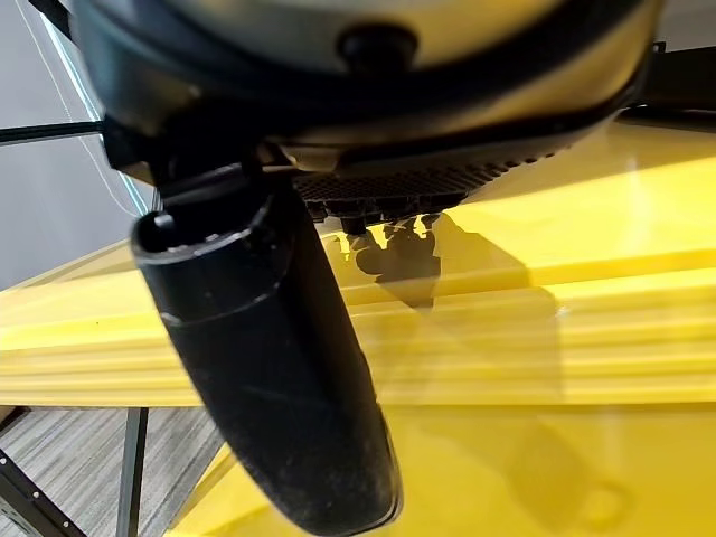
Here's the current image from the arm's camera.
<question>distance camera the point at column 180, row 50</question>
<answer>Maybe 0.042 m.</answer>
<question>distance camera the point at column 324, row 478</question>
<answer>Maybe 0.072 m.</answer>
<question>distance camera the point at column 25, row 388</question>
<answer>Maybe 0.199 m.</answer>
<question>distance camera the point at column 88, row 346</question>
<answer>Maybe 0.170 m.</answer>
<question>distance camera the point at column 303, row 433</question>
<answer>Maybe 0.067 m.</answer>
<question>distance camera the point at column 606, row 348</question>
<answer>Maybe 0.101 m.</answer>
